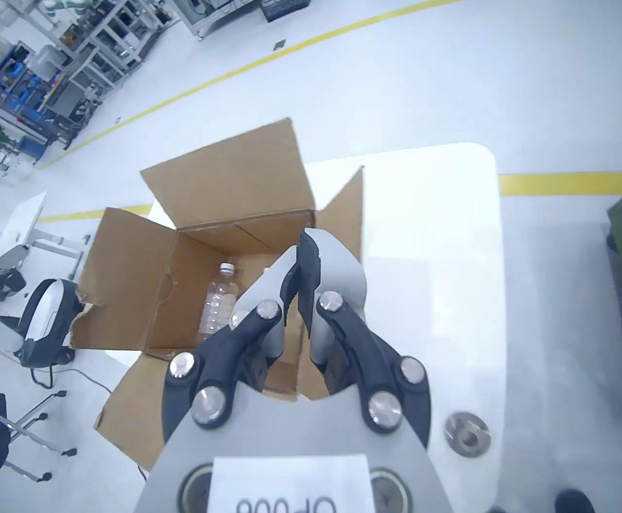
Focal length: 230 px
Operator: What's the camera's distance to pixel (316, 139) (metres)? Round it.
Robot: 1.44 metres
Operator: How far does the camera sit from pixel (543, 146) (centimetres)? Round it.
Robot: 88 centimetres
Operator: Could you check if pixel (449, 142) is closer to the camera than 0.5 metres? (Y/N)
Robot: N
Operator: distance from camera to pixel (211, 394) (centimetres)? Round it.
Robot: 6 centimetres
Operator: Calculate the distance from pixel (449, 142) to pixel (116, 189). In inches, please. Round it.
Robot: 116 inches
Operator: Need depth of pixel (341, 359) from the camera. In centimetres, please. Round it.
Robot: 8 centimetres
